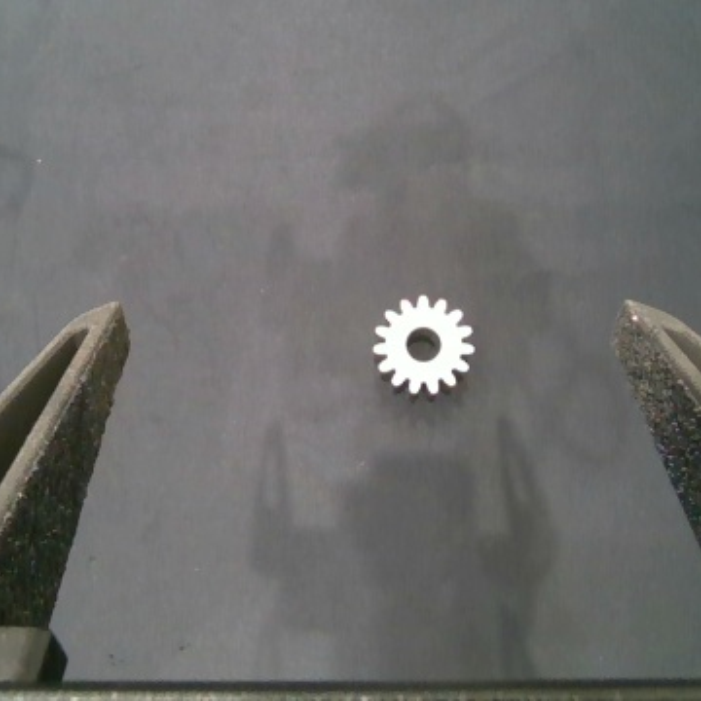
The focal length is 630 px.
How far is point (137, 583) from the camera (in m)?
0.29
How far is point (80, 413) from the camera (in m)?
0.10
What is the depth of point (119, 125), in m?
0.33
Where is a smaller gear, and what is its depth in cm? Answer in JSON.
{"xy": [423, 324], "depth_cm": 27.1}
